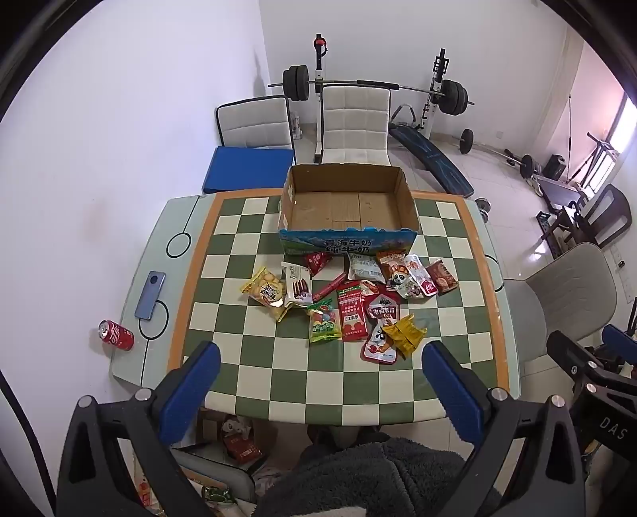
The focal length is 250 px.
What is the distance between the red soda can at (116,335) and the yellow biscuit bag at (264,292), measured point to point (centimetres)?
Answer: About 43 cm.
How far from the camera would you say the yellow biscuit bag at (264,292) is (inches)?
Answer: About 22 in.
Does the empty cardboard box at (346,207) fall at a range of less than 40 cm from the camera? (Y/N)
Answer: N.
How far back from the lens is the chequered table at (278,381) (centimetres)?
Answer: About 48 cm.
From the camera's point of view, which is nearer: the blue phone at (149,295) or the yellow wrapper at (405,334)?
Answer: The yellow wrapper.
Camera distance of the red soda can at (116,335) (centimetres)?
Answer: About 45 cm.
